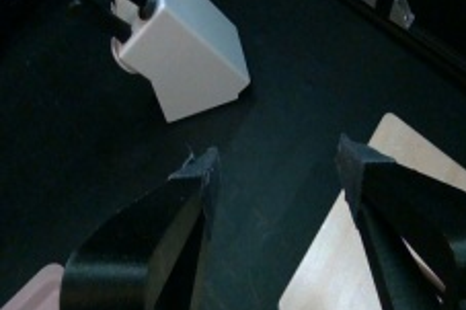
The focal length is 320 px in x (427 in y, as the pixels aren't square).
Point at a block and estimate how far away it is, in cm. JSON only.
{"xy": [189, 40], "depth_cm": 28.6}
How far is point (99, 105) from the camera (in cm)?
37.1
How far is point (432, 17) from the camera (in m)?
0.36
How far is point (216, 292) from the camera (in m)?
0.28
